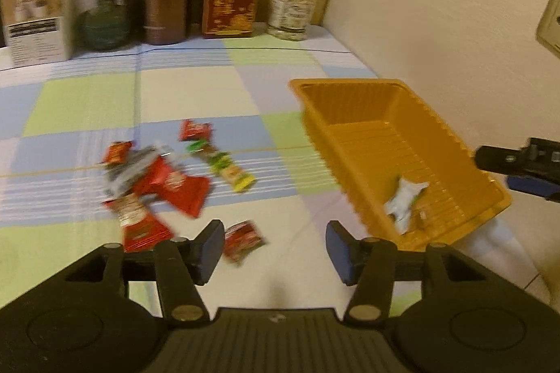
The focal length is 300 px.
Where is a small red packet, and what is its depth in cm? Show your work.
Pixel: (243, 241)
Edges: (228, 227), (250, 253)
Size in pixels = √((250 − 228)² + (253 − 227)²) = 34 px
Real size ≈ 3.2 cm
Distance from the camera = focal length × real size / size in pixels = 300 × 3.2 / 34 = 28.2 cm
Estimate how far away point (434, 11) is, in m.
0.43
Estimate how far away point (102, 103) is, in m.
0.39
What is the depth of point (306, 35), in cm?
68.2
